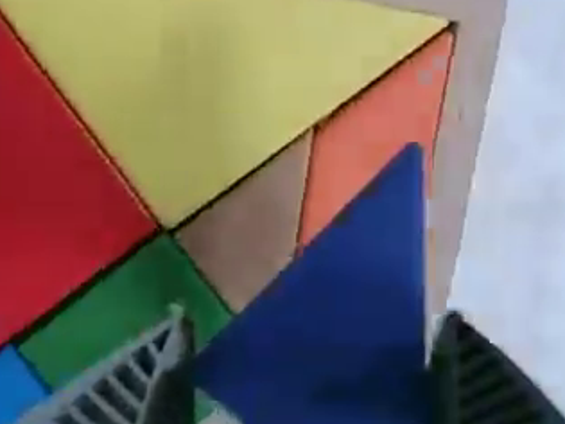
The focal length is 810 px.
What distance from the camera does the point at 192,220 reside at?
0.518 ft

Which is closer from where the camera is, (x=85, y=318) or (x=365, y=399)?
(x=365, y=399)

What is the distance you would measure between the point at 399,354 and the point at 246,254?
0.163 feet

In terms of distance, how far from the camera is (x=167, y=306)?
15.8cm

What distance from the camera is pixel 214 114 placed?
0.506ft

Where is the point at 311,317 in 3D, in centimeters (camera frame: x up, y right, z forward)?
(-1.5, 0.4, 11.8)

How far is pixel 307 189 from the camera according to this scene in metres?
0.161

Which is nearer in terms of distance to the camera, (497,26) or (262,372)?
(262,372)

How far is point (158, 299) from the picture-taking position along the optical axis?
15.7cm

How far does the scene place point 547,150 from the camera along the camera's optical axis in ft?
0.611

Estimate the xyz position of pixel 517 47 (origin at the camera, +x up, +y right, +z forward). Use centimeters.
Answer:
(3.6, 5.2, 18.1)

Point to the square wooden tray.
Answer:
[485, 9]

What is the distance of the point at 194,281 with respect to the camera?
0.159 metres

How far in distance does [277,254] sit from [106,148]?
4.0 centimetres

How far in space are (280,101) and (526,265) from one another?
0.238 ft

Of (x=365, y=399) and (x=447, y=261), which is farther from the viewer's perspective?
(x=447, y=261)

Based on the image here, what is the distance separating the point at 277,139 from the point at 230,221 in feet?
0.061

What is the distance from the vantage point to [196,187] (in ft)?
0.509

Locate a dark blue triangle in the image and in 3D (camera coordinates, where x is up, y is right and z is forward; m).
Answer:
(339, 344), at (-0.019, 0.008, 0.118)
